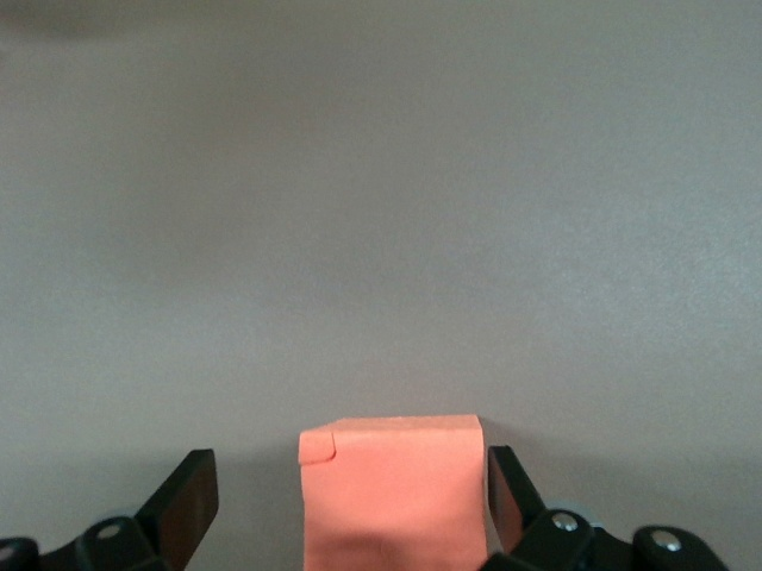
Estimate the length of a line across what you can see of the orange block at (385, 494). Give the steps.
Physical size: about 5.7 cm
Opposite edges: (303, 497), (482, 492)
Apparent size = sqrt((482 - 303)^2 + (497 - 492)^2) = 179 px
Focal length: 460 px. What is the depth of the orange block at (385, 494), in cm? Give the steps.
Distance from the camera = focal length * physical size / apparent size = 460 * 5.7 / 179 = 14.6 cm
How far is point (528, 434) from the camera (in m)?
0.195
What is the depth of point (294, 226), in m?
0.231
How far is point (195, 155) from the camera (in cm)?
24.8
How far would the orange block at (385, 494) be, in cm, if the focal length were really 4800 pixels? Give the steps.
Distance from the camera = focal length * physical size / apparent size = 4800 * 5.7 / 179 = 152.8 cm
